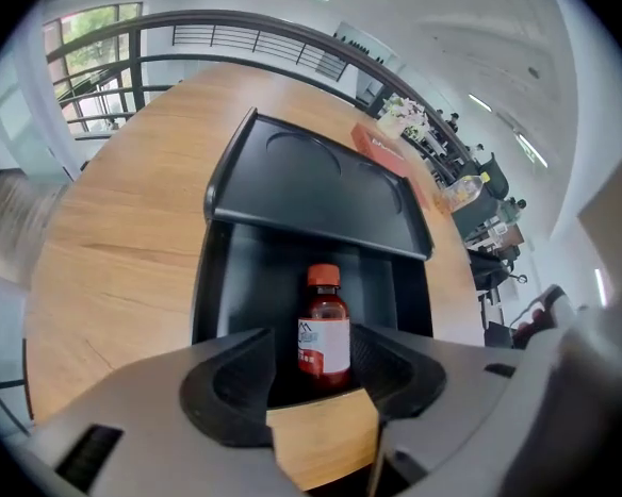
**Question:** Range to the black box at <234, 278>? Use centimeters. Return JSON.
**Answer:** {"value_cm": 14.0}

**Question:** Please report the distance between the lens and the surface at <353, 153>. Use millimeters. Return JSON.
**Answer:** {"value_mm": 186}

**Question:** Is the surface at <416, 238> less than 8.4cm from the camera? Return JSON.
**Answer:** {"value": false}

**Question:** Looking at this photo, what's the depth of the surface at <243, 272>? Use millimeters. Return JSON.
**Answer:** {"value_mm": 146}

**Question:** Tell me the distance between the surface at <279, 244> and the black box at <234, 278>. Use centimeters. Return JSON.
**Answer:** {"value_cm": 5.8}

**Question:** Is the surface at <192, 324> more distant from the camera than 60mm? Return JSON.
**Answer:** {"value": true}

